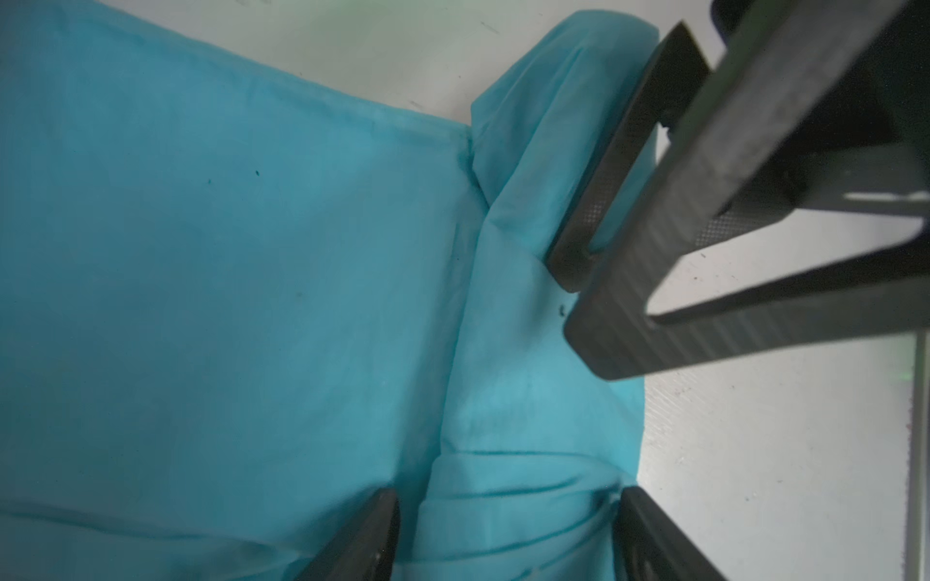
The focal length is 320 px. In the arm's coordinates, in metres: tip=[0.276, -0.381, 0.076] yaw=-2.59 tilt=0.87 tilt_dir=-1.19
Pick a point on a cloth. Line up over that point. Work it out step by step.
Cloth: pixel (282, 301)
Going straight down, the gripper lands at: (470, 479)
Error right in the image ~ -0.073 m
Error up in the image ~ 0.058 m
Image right, in the arm's axes = (cos(yaw), sin(yaw)) = (cos(-2.59), sin(-2.59)) = (-0.852, -0.524)
Image up, in the arm's axes = (-sin(yaw), cos(yaw)) = (0.524, -0.852)
Move = error right * image right + error up * image up = -0.073 * (-0.852, -0.524) + 0.058 * (0.524, -0.852) = (0.093, -0.011) m
Target = tip + move = (0.276, -0.381) + (0.093, -0.011) = (0.369, -0.392) m
Length of the move = sqrt(0.093**2 + (-0.011)**2) = 0.094 m
Lined up before the move (within 0.02 m)? 0.094 >= 0.02, so no
